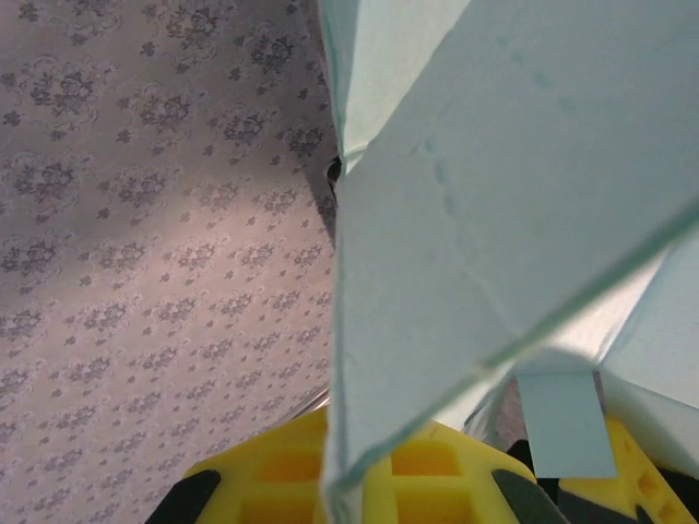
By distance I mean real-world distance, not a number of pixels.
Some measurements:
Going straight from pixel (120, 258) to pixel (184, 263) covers 7.5 cm.
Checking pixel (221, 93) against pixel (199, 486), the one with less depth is pixel (199, 486).
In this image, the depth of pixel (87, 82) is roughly 37.6 cm.
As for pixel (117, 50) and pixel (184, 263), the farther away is pixel (184, 263).
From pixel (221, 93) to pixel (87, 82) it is 12.2 cm.
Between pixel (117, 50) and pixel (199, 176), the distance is 14.7 cm.
